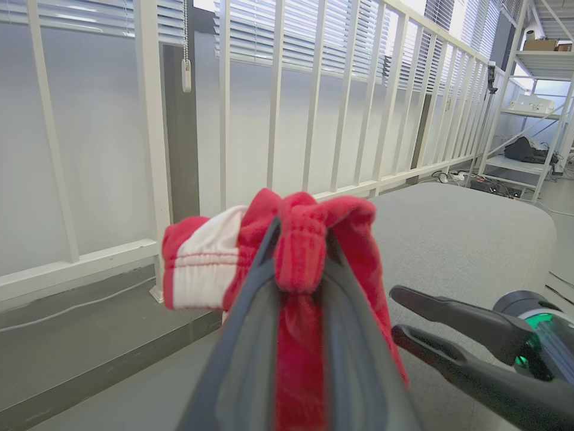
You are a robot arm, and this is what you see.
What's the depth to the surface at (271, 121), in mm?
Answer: Its depth is about 934 millimetres.
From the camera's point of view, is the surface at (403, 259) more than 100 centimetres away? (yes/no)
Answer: no
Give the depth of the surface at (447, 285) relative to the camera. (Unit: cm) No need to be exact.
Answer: Roughly 52 centimetres from the viewpoint.
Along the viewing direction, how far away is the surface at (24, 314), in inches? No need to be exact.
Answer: Its depth is about 29 inches.
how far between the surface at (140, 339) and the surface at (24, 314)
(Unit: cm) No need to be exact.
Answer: It's about 34 centimetres.
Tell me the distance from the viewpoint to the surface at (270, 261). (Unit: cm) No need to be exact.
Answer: 8 centimetres or so.
